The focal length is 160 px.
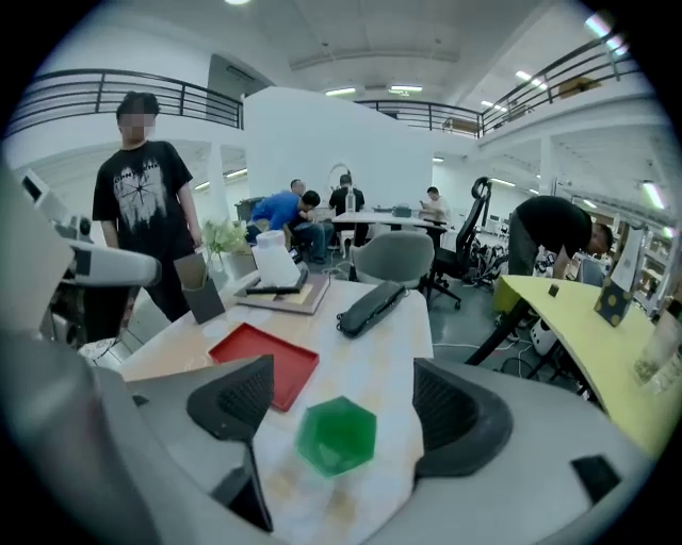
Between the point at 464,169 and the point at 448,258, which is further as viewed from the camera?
the point at 464,169

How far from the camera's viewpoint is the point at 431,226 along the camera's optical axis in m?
1.044

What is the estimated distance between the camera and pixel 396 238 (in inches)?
24.56

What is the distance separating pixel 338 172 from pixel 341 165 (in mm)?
142

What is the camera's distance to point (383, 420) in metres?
0.161

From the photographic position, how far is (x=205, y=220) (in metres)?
0.349

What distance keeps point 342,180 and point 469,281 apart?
7.031ft

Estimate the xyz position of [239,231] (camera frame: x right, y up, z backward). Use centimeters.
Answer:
(-28.0, 12.2, -38.7)

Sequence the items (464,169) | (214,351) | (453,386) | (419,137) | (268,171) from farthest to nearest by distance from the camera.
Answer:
(464,169) > (268,171) > (419,137) > (214,351) > (453,386)

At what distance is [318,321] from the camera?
0.343 meters

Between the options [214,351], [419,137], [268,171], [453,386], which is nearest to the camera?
[453,386]

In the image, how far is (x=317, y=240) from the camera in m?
2.162

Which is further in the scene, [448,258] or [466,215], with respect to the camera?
[466,215]

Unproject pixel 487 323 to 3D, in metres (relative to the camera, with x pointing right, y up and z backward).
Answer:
(1.279, -0.413, -1.096)

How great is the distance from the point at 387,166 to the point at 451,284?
2.165m

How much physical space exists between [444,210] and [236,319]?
2.865 metres

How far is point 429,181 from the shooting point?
2384 millimetres

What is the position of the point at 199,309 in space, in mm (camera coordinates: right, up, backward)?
(-352, -82, -319)

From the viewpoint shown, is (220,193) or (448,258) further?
(220,193)

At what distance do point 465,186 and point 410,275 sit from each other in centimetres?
443.5

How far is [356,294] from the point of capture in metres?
0.434

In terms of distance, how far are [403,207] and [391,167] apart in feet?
5.686

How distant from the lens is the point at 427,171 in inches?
91.84
